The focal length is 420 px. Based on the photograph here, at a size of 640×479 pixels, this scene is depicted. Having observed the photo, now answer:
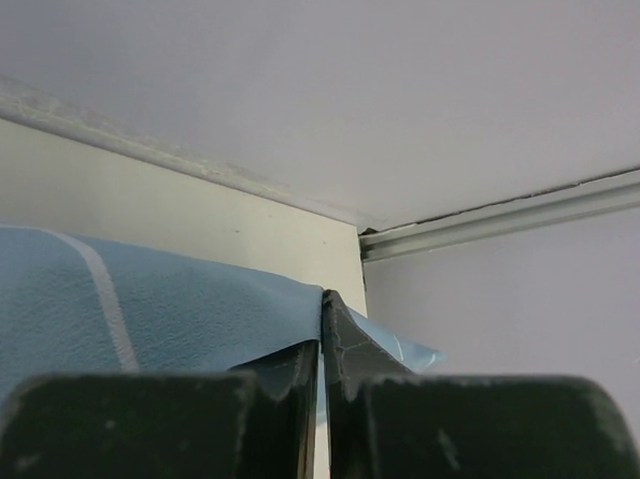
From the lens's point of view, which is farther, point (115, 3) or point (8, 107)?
point (8, 107)

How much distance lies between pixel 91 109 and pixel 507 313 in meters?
0.44

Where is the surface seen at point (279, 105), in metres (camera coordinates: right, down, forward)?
(-0.023, -0.076, 0.240)

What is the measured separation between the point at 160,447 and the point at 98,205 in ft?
0.80

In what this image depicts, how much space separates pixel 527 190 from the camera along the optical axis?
446 millimetres

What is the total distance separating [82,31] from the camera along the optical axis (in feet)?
0.56

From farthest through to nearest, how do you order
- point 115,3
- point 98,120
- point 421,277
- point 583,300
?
point 421,277 > point 583,300 > point 98,120 > point 115,3

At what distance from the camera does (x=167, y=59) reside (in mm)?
193

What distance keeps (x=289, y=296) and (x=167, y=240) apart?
0.17 m

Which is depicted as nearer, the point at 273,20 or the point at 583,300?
the point at 273,20

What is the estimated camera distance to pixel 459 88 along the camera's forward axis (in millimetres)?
242

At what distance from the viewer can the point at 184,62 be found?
19.7 centimetres

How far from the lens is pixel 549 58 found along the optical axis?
22.2 cm

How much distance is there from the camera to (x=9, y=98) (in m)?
0.21

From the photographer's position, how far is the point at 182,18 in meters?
0.17

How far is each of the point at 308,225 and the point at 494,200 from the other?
21.3 cm

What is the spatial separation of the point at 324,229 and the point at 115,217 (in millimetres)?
232

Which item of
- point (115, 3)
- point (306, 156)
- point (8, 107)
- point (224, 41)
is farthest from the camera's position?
point (306, 156)

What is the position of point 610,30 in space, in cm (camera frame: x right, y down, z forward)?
(14.2, -10.3, 20.4)

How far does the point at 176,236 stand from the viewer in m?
0.28

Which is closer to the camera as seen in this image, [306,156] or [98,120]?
[98,120]

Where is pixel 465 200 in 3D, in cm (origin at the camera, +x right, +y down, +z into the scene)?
(16.0, -4.3, 46.0)

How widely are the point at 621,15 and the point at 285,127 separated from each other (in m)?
0.18
